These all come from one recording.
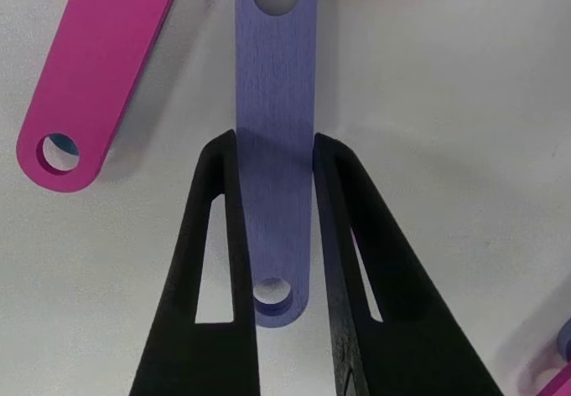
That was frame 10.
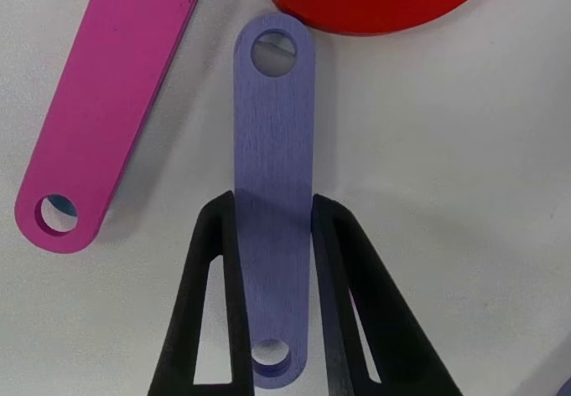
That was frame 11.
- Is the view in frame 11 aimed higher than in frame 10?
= yes
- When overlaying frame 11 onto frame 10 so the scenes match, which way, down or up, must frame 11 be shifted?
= up
